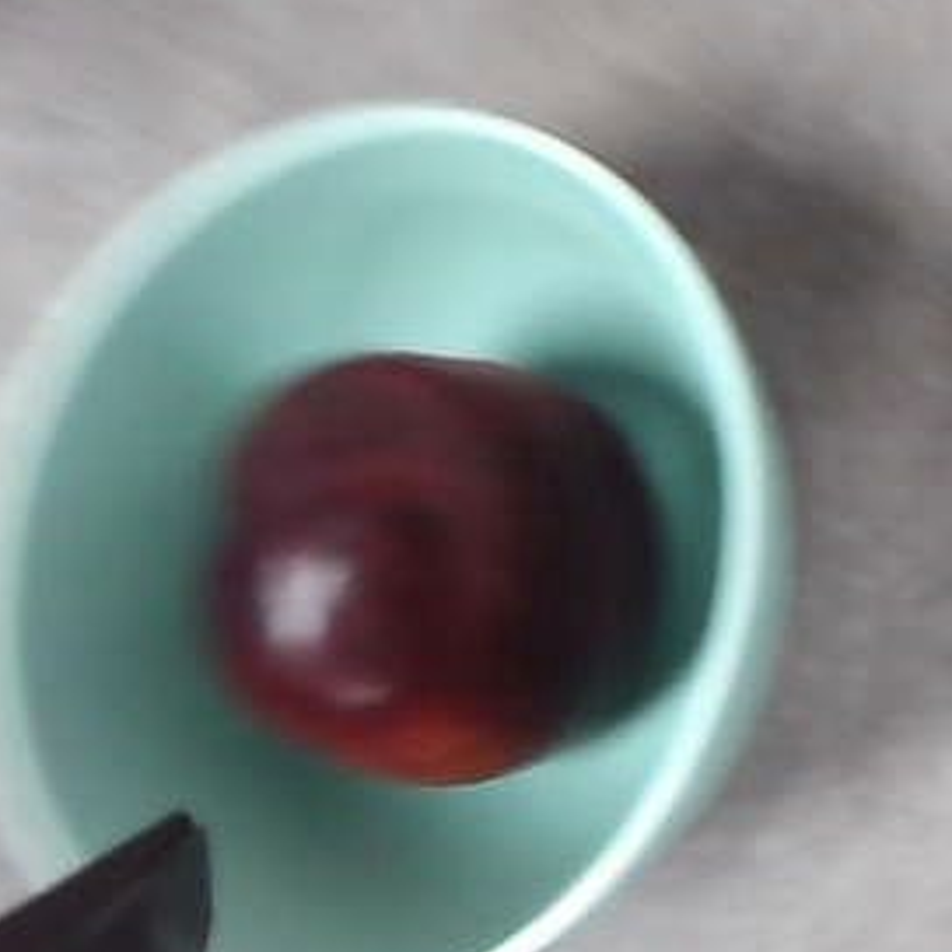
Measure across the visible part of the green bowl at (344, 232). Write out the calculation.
Actual span ≈ 12.4 cm
Edge pixels: (49, 878), (680, 246)
Span in pixels = √((680 - 49)² + (878 - 246)²) = 893 px
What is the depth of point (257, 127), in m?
0.299
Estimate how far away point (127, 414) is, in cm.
24.7
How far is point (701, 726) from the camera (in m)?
0.193
